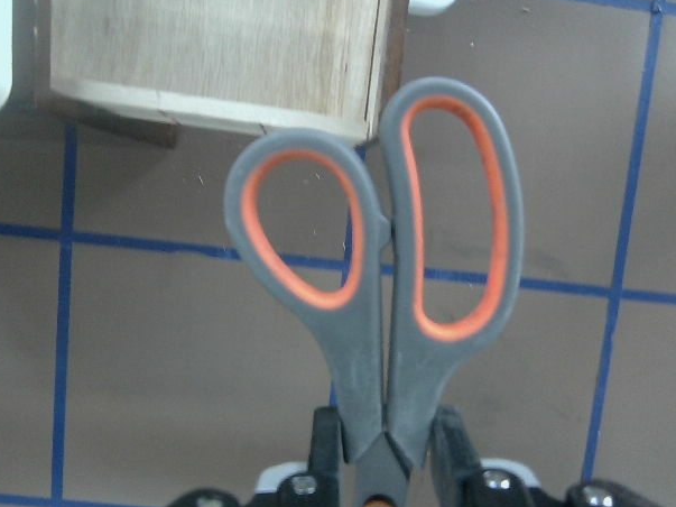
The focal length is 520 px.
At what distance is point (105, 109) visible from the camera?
10.91 inches

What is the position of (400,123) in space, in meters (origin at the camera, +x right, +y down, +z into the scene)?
(0.017, -0.035, 0.139)

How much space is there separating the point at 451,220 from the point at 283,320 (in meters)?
0.170

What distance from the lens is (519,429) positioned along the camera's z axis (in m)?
0.470

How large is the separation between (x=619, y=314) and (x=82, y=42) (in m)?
0.464

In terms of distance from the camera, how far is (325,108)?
31.6cm

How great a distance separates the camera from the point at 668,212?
0.451 metres

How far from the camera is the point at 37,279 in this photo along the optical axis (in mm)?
445

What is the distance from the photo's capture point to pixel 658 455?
0.476 m

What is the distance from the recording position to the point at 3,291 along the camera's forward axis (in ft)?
1.464

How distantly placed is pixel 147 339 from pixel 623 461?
446mm

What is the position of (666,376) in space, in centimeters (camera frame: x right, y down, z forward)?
(29.9, 11.2, 46.7)

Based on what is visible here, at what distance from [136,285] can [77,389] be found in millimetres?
107

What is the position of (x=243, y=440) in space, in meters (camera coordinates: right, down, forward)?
(-0.084, 0.167, 0.466)

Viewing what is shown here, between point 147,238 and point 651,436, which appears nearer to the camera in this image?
point 147,238

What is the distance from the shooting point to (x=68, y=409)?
459 millimetres

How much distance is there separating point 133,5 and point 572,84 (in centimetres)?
34.4

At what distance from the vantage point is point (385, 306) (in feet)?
1.065

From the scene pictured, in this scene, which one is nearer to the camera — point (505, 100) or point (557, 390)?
point (505, 100)

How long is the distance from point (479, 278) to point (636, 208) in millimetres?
150
